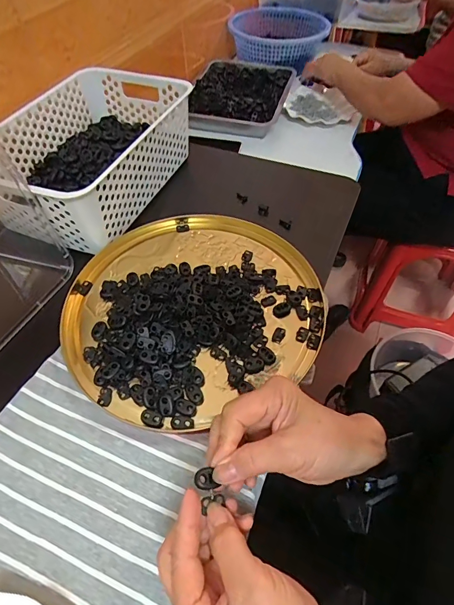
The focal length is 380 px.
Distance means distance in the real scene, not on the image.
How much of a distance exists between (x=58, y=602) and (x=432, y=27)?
1886 mm

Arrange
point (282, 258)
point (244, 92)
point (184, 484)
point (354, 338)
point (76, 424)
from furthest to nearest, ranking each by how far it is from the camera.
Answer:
point (354, 338)
point (244, 92)
point (282, 258)
point (76, 424)
point (184, 484)

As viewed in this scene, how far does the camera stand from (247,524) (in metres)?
0.267

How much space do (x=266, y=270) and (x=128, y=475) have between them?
27.7 centimetres

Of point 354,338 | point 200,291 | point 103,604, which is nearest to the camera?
point 103,604

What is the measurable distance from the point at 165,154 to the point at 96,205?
0.570 ft

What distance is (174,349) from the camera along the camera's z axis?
0.394 metres

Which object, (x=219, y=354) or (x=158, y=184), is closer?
(x=219, y=354)

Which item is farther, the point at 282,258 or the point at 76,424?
the point at 282,258

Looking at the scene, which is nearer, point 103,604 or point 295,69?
point 103,604

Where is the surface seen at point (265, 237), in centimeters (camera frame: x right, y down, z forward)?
(5.2, -8.8, 51.4)

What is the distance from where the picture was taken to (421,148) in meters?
0.808

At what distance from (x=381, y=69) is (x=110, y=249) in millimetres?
993

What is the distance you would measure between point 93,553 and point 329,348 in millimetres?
1084

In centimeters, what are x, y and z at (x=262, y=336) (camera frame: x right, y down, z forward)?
(4.0, 3.8, 42.1)

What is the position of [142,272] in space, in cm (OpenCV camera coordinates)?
(-10.9, -3.9, 48.6)

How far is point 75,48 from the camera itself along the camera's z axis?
24.77 inches

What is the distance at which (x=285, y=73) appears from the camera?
3.334 ft

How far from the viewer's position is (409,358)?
0.840 metres

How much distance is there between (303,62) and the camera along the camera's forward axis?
3.402ft

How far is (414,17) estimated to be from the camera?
1.120m

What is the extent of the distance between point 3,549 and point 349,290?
1475 mm

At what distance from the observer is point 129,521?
1.041 ft
